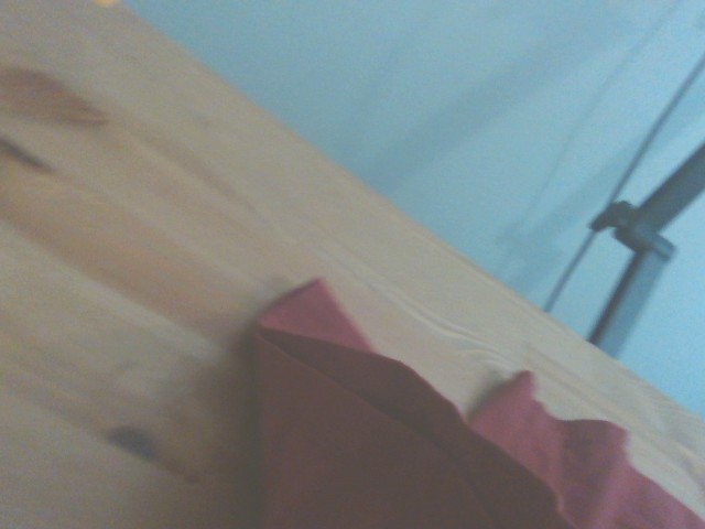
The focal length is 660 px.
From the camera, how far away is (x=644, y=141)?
0.742m

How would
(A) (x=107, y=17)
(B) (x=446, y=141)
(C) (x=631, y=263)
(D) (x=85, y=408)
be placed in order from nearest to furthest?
(D) (x=85, y=408)
(A) (x=107, y=17)
(C) (x=631, y=263)
(B) (x=446, y=141)

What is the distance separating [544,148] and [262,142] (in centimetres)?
45.7

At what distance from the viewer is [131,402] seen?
0.253m

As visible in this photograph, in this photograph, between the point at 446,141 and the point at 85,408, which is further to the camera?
the point at 446,141

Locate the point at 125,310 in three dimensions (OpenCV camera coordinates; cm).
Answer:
(-9.2, 1.6, 27.5)

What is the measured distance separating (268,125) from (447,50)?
35.3 centimetres

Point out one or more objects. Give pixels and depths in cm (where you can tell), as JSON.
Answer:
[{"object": "table", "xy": [122, 276], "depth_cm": 28.4}, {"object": "shorts", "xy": [364, 441]}]

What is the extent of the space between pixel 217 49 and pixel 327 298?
477 mm

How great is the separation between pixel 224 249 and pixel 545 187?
56.0cm

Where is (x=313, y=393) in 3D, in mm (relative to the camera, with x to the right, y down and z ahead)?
(-16, 53, 289)

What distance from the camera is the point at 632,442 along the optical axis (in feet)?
1.486

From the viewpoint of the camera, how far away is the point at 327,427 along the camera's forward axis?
0.279 metres

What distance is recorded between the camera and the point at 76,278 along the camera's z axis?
271 mm

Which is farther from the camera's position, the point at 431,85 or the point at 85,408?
the point at 431,85

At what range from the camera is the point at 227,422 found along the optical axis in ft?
0.894

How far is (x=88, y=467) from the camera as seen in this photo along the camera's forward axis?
230mm

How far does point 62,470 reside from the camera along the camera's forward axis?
8.83 inches
